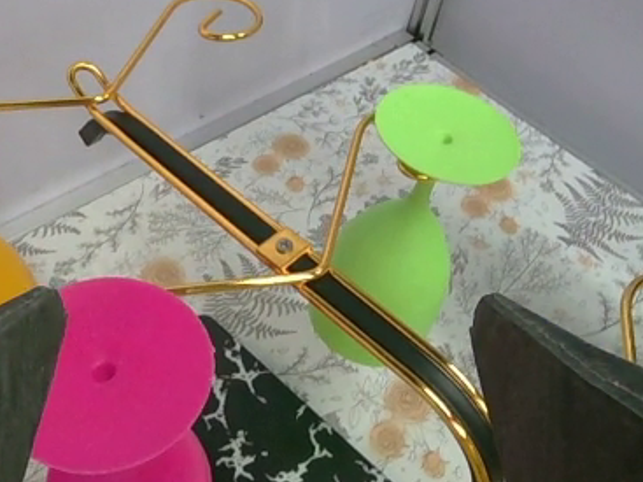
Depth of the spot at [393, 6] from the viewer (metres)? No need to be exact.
About 0.88 metres from the camera.

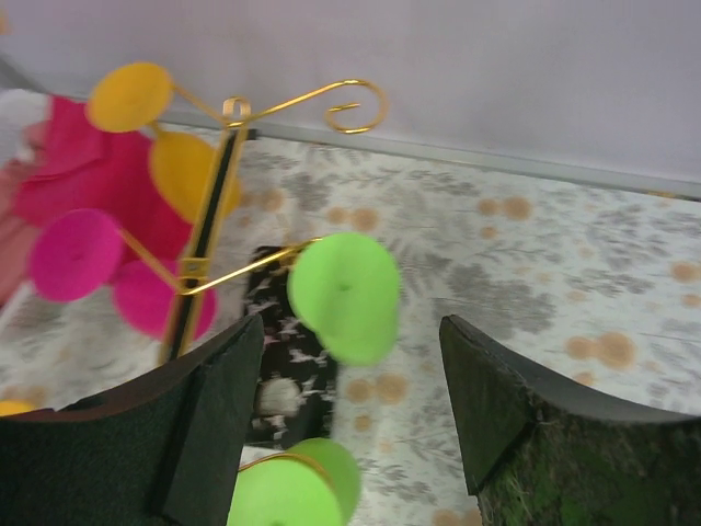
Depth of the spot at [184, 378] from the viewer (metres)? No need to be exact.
About 0.09 metres from the camera.

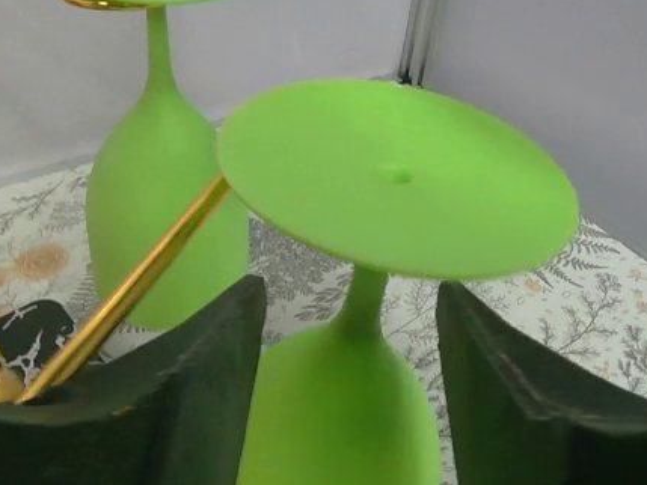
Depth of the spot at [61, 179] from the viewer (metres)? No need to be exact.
About 0.57 metres from the camera.

